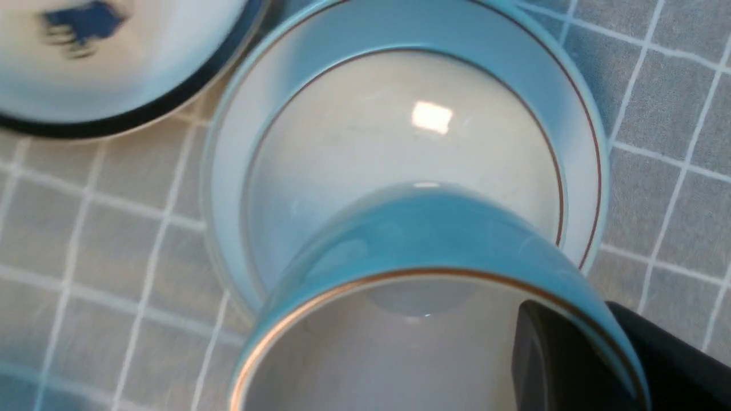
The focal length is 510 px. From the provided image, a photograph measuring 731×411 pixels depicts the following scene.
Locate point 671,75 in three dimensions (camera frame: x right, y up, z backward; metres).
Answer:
(0.143, 0.064, -0.244)

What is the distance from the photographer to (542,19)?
24.3 centimetres

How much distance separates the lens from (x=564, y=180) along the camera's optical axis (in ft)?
0.78

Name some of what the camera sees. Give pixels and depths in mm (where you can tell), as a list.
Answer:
- bowl (400, 125): 241 mm
- cup (433, 228)

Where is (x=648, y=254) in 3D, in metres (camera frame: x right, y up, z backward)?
(0.135, -0.021, -0.250)

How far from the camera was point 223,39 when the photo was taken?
228 millimetres

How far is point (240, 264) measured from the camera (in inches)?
9.20

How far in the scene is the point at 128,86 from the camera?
236mm

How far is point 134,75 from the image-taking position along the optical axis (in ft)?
0.78

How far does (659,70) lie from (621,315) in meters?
0.19

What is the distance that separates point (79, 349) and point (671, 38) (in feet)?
1.05

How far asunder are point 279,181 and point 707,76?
0.680 ft

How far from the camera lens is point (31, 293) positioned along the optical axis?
25.3cm

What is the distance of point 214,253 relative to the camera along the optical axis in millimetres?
250

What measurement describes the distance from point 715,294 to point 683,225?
38mm
